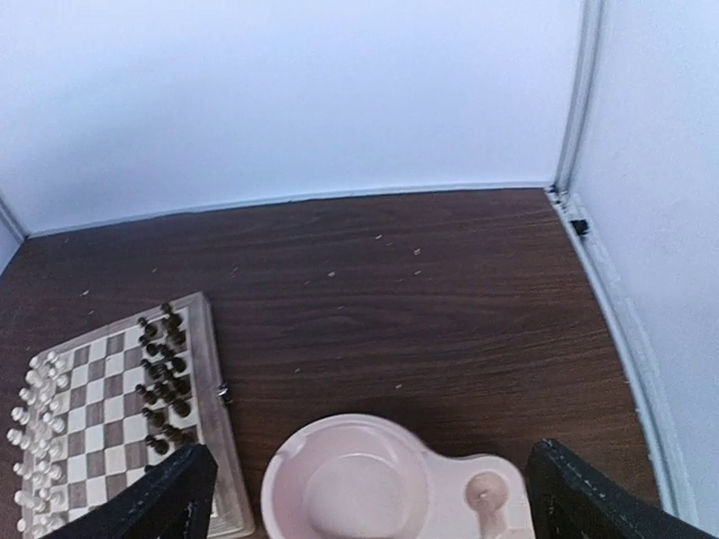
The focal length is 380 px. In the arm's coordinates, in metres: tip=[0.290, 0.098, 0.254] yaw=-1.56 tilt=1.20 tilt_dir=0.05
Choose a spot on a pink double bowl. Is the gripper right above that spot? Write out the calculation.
Pink double bowl: at (353, 476)
Spot straight below the gripper: (403, 537)
Error right in the picture ≈ -0.041 m
Error up in the picture ≈ 0.057 m
Picture right, in the arm's axes = (cos(yaw), sin(yaw)) = (cos(-1.56), sin(-1.56)) = (0.011, -1.000)
Picture up, in the arm's axes = (-sin(yaw), cos(yaw)) = (1.000, 0.011)
Move = error right · picture right + error up · picture up = -0.041 · (0.011, -1.000) + 0.057 · (1.000, 0.011) = (0.057, 0.042) m
Goal = tip + move = (0.290, 0.098) + (0.057, 0.042) = (0.347, 0.140) m
Length of the move = √(0.057² + 0.042²) = 0.071 m
Lined up (within 0.02 m)? 0.071 ≥ 0.02, so no
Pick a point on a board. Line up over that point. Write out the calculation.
Board: at (103, 457)
Spot straight below the gripper: (403, 537)
Error right in the picture ≈ -0.301 m
Error up in the picture ≈ 0.047 m
Picture right, in the arm's axes = (cos(yaw), sin(yaw)) = (cos(-1.56), sin(-1.56)) = (0.011, -1.000)
Picture up, in the arm's axes = (-sin(yaw), cos(yaw)) = (1.000, 0.011)
Move = error right · picture right + error up · picture up = -0.301 · (0.011, -1.000) + 0.047 · (1.000, 0.011) = (0.044, 0.302) m
Goal = tip + move = (0.290, 0.098) + (0.044, 0.302) = (0.334, 0.400) m
Length of the move = √(0.044² + 0.302²) = 0.305 m
Lined up to begin with (within 0.02 m)? 0.305 ≥ 0.02, so no
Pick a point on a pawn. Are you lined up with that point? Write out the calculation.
Pawn: at (148, 395)
Spot straight below the gripper: (403, 537)
Error right in the picture ≈ -0.247 m
Error up in the picture ≈ 0.118 m
Picture right, in the arm's axes = (cos(yaw), sin(yaw)) = (cos(-1.56), sin(-1.56)) = (0.011, -1.000)
Picture up, in the arm's axes = (-sin(yaw), cos(yaw)) = (1.000, 0.011)
Move = error right · picture right + error up · picture up = -0.247 · (0.011, -1.000) + 0.118 · (1.000, 0.011) = (0.115, 0.248) m
Goal = tip + move = (0.290, 0.098) + (0.115, 0.248) = (0.405, 0.346) m
Length of the move = √(0.115² + 0.248²) = 0.273 m
Lined up (within 0.02 m)? 0.273 ≥ 0.02, so no
